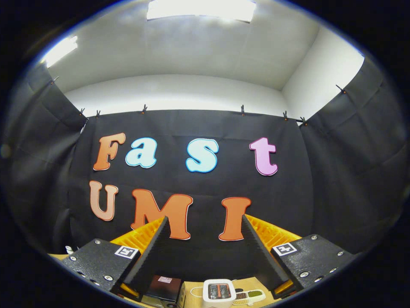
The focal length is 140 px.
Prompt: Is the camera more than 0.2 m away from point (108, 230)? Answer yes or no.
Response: Yes.

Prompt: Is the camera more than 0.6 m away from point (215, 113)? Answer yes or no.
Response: Yes.

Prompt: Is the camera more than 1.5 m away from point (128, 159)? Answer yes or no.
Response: No.

